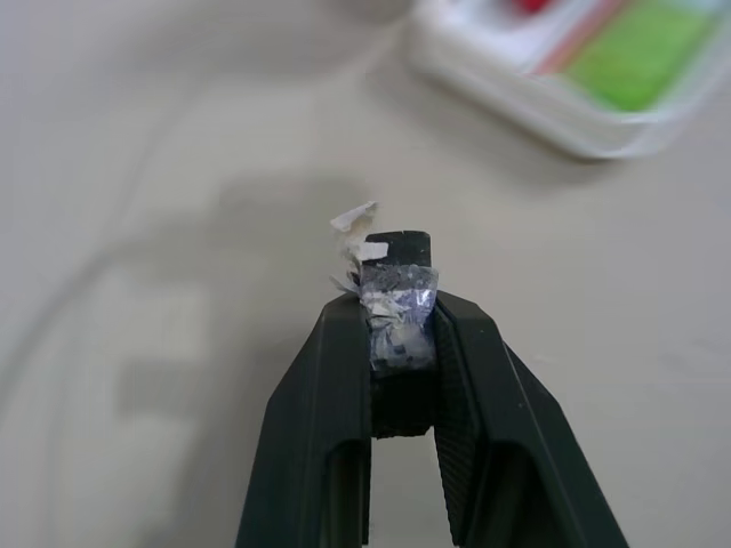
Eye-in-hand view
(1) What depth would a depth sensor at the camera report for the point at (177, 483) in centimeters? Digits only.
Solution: 12.0
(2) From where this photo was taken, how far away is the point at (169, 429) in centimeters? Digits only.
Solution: 12.6
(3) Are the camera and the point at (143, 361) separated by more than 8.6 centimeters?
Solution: yes
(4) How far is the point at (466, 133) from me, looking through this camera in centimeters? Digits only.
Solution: 15.8
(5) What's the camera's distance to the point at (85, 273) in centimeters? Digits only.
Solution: 14.3
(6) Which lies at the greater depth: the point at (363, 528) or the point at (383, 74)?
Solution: point at (383, 74)
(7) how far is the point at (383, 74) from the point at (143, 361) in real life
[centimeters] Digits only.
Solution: 12.8
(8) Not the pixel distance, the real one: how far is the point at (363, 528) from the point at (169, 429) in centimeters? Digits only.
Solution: 8.4
